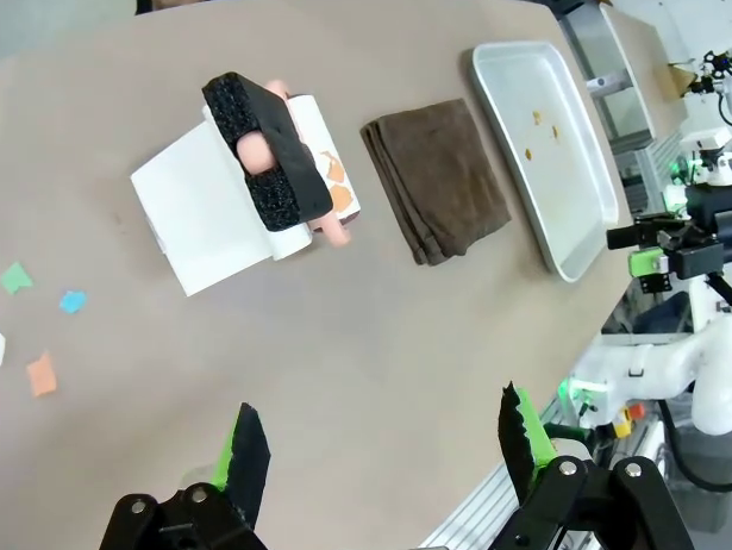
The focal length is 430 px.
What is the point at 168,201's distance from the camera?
0.28m

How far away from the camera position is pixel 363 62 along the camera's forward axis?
43.0cm

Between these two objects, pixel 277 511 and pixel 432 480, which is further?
pixel 432 480

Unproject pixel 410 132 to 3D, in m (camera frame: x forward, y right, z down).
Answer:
(0.445, 0.047, -0.154)

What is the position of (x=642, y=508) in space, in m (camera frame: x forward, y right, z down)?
(0.072, 0.062, 0.051)

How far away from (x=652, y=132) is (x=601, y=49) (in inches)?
95.40

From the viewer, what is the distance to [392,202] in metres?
0.43

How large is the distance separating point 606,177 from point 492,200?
0.38m

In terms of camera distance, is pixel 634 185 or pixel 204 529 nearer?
pixel 204 529

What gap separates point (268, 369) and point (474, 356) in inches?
9.83

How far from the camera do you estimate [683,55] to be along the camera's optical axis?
2573 millimetres

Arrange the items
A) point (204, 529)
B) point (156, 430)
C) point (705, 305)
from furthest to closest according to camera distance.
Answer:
1. point (705, 305)
2. point (156, 430)
3. point (204, 529)

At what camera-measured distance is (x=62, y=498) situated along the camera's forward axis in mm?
227

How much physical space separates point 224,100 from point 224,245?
122 millimetres

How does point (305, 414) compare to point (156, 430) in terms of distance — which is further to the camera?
point (305, 414)

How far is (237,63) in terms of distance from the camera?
0.35 meters

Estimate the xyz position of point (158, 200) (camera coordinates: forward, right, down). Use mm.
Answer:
(285, -150, -56)

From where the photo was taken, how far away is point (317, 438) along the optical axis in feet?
1.16

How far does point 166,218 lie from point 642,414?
3.618 feet

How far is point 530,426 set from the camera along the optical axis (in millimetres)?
111

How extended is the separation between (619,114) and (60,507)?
162.63 inches

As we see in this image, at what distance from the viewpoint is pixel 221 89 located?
18.2 cm

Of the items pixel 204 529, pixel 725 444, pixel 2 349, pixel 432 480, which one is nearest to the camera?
pixel 204 529
